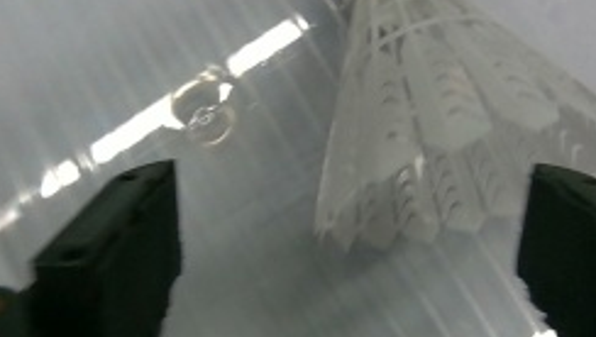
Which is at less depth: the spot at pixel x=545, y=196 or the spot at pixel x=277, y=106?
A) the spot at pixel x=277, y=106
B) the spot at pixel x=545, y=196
B
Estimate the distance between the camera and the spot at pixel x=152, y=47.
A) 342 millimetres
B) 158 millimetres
B
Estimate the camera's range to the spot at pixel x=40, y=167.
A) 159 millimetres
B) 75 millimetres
A
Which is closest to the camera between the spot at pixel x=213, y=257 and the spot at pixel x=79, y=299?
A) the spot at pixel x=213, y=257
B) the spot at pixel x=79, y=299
B
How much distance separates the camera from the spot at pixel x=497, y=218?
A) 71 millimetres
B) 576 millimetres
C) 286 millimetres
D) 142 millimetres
D
